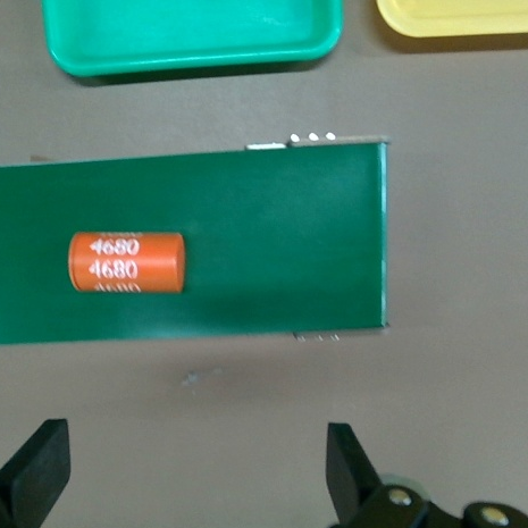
[request] The yellow tray at column 413, row 17 doesn't move. Which way, right or left, does the orange cylinder need to travel in the image to reach it?
[reply] right
[request] Would a finger opening of 25 millimetres be wide enough for the orange cylinder?
[reply] no
[request] The yellow tray at column 413, row 17 won't move. To reach it, does the orange cylinder go up or down in the image?
[reply] up
